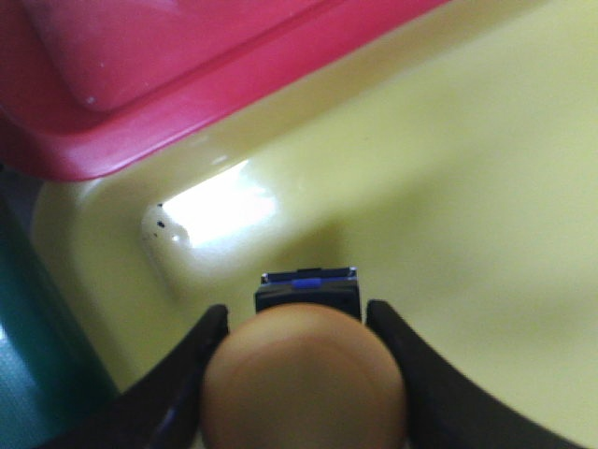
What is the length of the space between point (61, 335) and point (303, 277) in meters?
0.06

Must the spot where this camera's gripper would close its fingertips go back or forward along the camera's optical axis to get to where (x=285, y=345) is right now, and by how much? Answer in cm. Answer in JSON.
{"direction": "back", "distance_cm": 2.6}

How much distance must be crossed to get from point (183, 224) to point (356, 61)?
8.5 cm

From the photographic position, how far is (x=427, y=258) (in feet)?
0.58

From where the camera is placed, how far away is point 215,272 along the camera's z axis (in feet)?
0.57

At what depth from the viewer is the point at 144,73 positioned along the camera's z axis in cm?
16.8

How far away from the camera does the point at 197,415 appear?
3.17 inches

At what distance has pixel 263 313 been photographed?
10.0 centimetres

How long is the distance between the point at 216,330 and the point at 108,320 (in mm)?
60

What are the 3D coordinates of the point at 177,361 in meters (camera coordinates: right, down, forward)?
(-0.022, 0.027, 0.085)

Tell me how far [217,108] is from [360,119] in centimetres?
5.7

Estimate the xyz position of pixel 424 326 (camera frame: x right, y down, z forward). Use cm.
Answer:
(5.0, 4.4, 17.8)

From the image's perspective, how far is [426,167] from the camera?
172mm

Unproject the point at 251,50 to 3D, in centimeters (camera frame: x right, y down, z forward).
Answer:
(-1.4, -5.1, 14.3)

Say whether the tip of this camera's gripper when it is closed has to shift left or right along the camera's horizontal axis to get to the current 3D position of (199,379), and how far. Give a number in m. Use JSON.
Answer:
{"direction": "left", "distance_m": 0.020}

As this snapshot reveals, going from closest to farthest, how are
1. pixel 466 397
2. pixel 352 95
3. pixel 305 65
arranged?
pixel 466 397 < pixel 305 65 < pixel 352 95

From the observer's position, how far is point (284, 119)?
0.512ft

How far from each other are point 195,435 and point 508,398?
148 millimetres

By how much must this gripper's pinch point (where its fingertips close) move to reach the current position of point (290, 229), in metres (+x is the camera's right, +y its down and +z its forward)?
(-0.005, -0.026, 0.058)

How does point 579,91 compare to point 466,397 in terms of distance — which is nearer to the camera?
point 466,397

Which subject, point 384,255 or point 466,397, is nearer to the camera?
point 466,397

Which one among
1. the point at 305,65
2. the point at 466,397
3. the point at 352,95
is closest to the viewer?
the point at 466,397

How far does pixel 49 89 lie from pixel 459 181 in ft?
0.48

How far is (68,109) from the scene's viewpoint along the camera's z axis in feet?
0.52

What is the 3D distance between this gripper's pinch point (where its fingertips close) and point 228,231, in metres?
0.07

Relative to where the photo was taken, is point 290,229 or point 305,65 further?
point 290,229

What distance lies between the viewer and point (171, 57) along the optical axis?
0.17m
